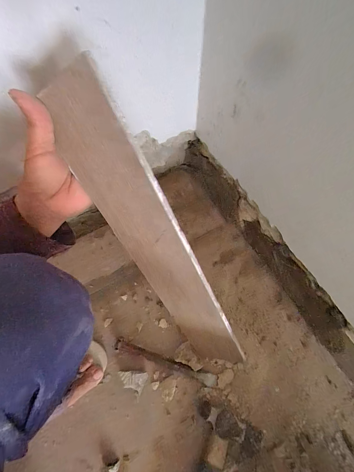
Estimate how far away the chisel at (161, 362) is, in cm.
42.7
